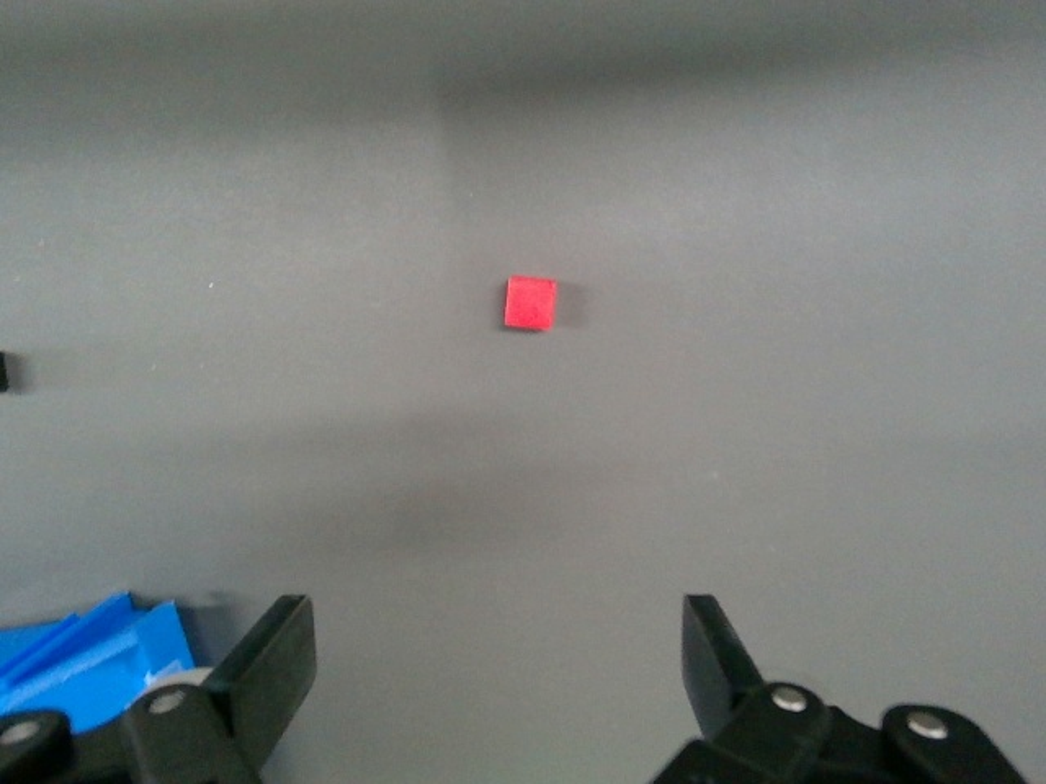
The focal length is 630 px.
Input: How wide is the red cube from the gripper's point of view (inches)? Tell me briefly.
Output: Close to 1.4 inches.
Input: I want to know how far the red cube is from the camera. Use inches. Tell me briefly.
Output: Depth: 19.0 inches.
